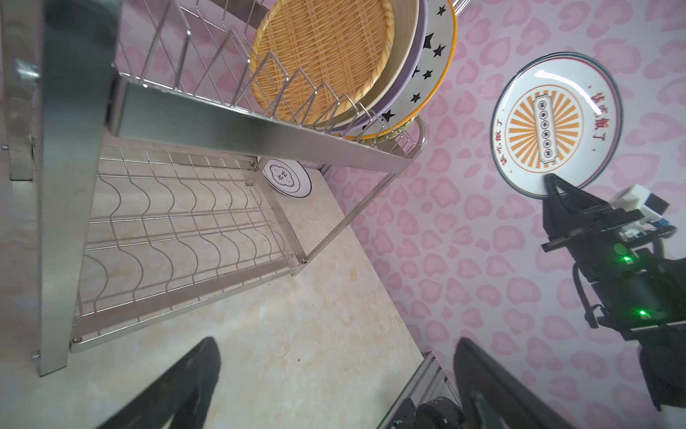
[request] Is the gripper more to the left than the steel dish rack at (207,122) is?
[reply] No
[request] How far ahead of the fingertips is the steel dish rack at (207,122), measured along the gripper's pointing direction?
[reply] 3.1 in from the fingertips.
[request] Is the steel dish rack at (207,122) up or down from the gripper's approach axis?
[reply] It's up in the gripper's frame.
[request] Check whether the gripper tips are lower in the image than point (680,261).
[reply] Yes.
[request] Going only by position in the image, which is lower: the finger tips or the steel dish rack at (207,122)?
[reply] The finger tips are lower in the image.
